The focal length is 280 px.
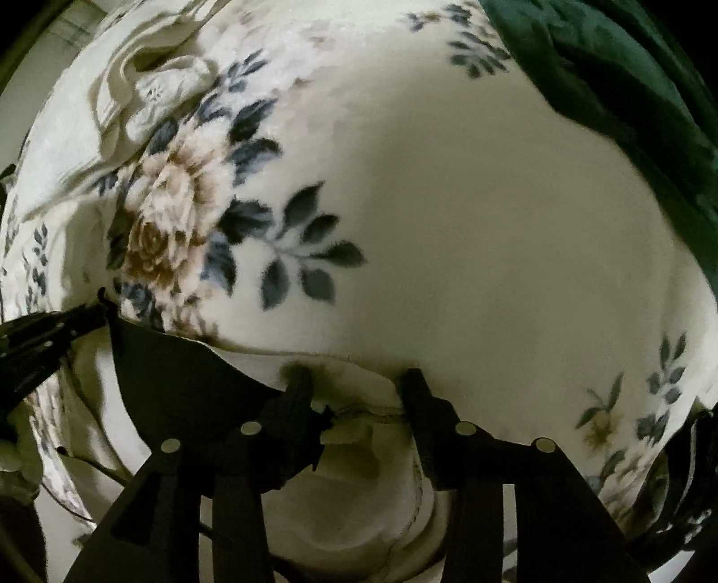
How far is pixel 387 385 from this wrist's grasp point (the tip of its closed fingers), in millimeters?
26

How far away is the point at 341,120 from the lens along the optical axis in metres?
0.116

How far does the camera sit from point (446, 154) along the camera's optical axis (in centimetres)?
10.7

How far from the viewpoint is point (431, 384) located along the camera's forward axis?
0.355 feet

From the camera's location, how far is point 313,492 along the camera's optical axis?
10.9cm

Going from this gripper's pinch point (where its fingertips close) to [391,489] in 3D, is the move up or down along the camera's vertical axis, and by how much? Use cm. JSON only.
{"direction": "down", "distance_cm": 4.9}

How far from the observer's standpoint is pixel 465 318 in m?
0.106

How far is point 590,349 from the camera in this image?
9.4 cm

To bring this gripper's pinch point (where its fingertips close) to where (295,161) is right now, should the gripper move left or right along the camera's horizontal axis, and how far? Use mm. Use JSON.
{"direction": "left", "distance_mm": 32}

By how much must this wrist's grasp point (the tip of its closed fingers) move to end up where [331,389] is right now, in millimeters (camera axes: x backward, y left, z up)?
(20, 12, 0)

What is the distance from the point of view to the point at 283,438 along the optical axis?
0.226ft

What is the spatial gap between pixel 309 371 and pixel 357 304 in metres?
0.035

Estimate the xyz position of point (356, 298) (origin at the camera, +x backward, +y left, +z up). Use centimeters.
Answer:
(-11.4, 0.1, 0.1)

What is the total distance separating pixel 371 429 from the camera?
0.105 metres

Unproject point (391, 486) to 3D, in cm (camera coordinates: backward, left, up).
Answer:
(-10.3, -1.5, -8.3)

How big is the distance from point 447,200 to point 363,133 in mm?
52

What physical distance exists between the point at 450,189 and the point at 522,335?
6.9cm

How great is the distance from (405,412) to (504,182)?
0.347 feet

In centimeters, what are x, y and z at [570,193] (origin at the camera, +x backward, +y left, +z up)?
(-9.3, -9.8, 5.0)

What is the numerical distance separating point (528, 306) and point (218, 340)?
145 millimetres

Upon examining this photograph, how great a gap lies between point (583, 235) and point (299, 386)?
14.1 cm

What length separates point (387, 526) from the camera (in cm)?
10.3
